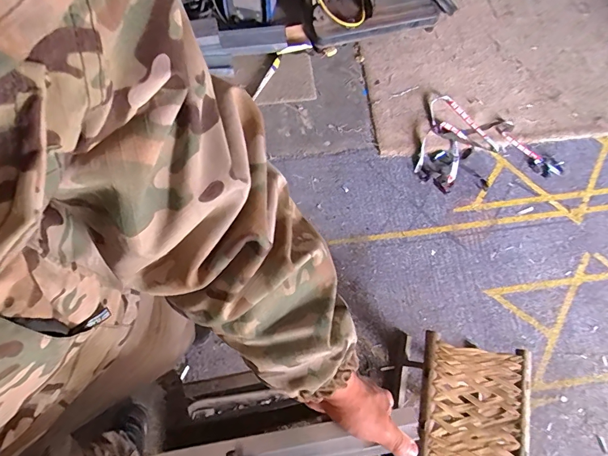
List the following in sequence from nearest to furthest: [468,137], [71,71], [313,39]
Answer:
[71,71], [468,137], [313,39]

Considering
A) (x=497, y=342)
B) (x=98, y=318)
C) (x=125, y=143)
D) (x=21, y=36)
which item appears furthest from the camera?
(x=497, y=342)

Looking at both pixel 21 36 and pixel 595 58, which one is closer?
pixel 21 36

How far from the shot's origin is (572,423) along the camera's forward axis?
104.7 centimetres

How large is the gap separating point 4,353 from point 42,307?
3.6 centimetres

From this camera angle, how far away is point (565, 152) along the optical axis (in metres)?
1.234

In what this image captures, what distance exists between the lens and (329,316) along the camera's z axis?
0.312m

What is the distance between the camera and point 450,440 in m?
0.832

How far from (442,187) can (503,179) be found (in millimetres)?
190

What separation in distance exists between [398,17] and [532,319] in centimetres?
110.8

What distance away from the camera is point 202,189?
21.3cm

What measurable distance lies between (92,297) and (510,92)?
4.511ft

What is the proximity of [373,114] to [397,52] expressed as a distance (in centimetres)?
29.5

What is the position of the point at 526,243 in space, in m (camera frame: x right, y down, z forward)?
(0.672, 0.045, 1.191)

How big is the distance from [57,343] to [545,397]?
3.959 feet

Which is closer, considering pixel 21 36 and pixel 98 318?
pixel 21 36

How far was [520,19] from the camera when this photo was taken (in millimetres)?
1345

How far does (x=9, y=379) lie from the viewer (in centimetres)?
26.3

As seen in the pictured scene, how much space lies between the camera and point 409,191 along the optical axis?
1273 millimetres

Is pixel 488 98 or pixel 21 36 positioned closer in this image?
pixel 21 36

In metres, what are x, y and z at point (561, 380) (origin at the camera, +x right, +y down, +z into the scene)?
(0.704, 0.417, 1.080)

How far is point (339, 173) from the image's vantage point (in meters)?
1.310

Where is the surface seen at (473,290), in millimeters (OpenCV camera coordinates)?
(502, 186, 1170)
